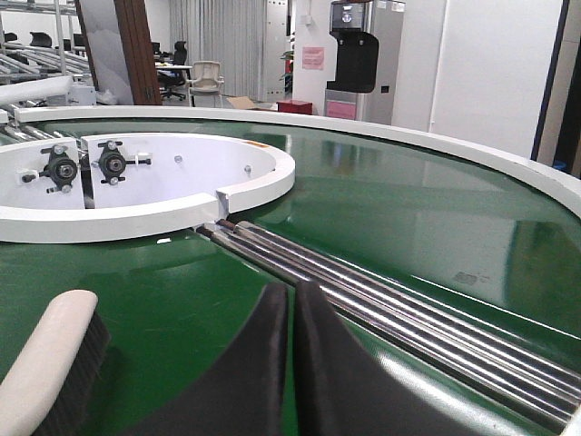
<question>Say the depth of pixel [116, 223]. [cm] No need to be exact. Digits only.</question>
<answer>59</answer>
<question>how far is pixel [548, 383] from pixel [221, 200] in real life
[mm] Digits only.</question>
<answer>471</answer>
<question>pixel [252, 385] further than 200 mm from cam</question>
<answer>nope</answer>
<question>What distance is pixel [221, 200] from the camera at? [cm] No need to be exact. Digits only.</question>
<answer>69</answer>
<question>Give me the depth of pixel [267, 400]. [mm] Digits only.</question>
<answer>94</answer>
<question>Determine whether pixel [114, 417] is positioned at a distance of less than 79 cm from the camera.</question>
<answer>yep</answer>
